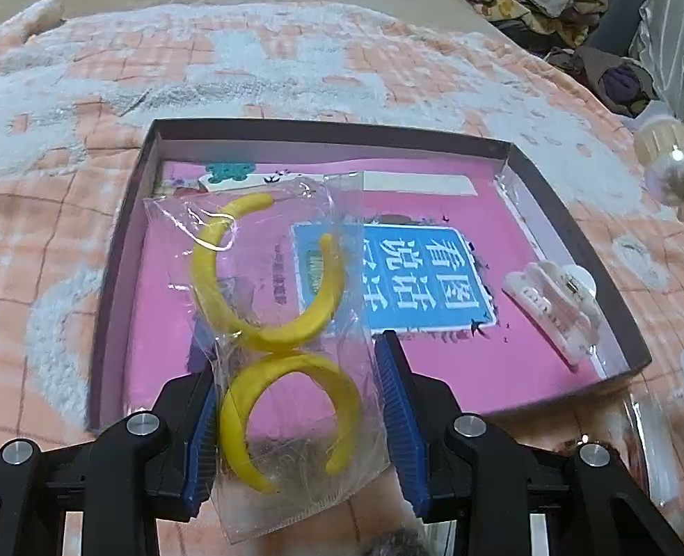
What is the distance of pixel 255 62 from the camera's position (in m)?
0.446

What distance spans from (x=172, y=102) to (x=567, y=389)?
395 millimetres

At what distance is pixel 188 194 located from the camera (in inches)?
11.04

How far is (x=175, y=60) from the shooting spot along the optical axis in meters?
0.415

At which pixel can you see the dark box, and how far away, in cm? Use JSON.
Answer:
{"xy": [124, 243], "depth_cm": 20.8}

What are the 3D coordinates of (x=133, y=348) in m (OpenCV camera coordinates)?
(-0.105, 0.038, 0.199)

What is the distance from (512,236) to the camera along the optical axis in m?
0.320

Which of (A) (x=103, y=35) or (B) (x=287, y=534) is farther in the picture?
(A) (x=103, y=35)

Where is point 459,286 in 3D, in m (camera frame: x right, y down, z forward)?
(0.076, 0.006, 0.271)

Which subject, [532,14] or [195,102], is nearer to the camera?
[195,102]

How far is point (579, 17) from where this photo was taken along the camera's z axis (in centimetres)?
132.2

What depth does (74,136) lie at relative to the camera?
0.954 ft

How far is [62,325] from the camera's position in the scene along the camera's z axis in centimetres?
19.7

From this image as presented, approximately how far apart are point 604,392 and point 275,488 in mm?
219

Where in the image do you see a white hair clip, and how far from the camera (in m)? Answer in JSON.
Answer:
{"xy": [550, 296], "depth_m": 0.251}

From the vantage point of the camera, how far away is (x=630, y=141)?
1.688ft

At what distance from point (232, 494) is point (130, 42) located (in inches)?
21.63

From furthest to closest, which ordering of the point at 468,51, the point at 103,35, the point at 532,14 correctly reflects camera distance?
the point at 532,14
the point at 468,51
the point at 103,35

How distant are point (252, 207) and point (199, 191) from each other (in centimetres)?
21.1
